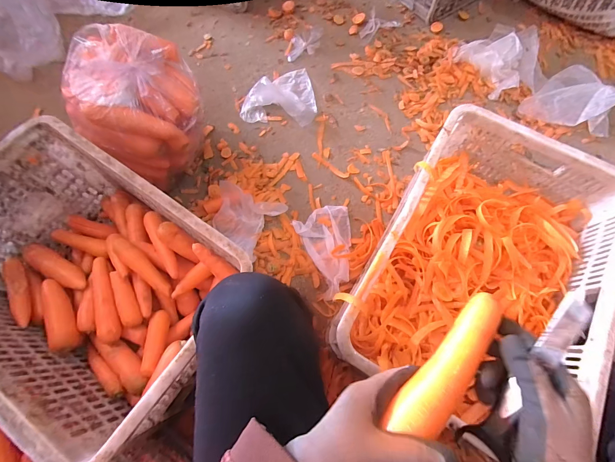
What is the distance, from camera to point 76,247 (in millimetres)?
670

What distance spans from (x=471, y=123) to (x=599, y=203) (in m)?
0.293

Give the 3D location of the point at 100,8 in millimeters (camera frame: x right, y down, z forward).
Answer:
(-691, -742, 1014)

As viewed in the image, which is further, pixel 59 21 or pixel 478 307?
pixel 59 21

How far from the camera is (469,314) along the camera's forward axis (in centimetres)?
32.3

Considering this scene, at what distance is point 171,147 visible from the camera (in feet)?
2.136

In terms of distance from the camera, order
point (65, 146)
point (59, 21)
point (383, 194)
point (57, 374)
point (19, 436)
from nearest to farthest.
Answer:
point (19, 436) → point (57, 374) → point (65, 146) → point (383, 194) → point (59, 21)

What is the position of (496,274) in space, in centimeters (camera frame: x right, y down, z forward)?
(34.8, 7.9, 55.8)

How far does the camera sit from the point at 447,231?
0.547 metres

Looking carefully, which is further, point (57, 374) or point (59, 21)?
point (59, 21)

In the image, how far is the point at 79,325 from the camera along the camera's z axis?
577 millimetres

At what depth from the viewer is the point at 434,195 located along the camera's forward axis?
1.895ft

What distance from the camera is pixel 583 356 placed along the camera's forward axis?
453mm

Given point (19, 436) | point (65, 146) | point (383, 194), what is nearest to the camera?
point (19, 436)

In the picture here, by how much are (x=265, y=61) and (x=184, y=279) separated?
73.5 centimetres

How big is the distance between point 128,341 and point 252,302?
435mm

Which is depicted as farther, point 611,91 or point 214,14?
point 214,14

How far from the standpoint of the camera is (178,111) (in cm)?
62.1

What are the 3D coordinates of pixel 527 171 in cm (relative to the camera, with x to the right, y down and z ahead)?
(45.2, -12.2, 62.3)

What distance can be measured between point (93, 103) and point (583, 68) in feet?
4.241

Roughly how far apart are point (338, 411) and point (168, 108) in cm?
60.8

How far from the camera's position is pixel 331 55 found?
3.184 ft

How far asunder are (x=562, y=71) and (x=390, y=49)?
20.37 inches
